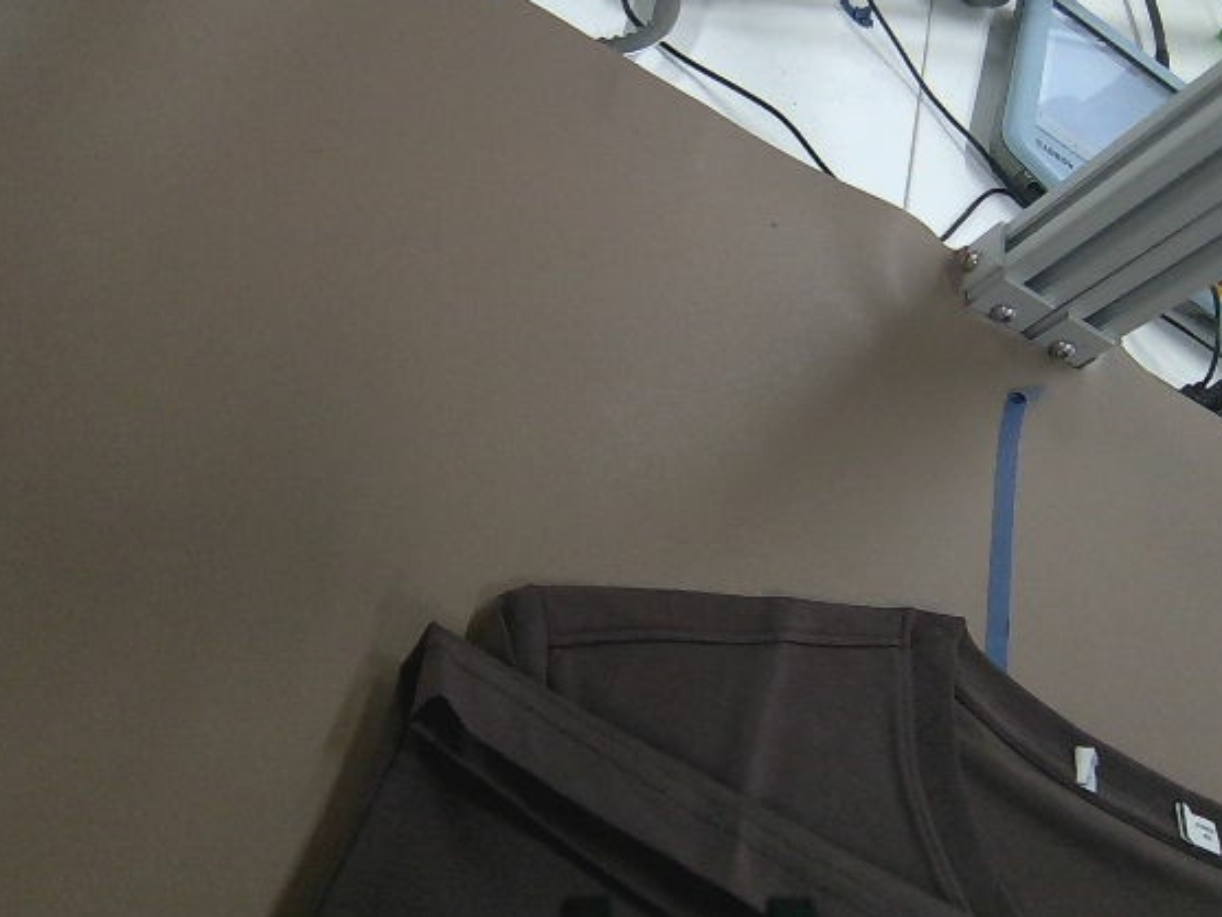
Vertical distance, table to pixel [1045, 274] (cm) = 3.5
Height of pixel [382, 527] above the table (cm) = 0.0
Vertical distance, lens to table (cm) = 26.3
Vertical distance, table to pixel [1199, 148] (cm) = 11.0
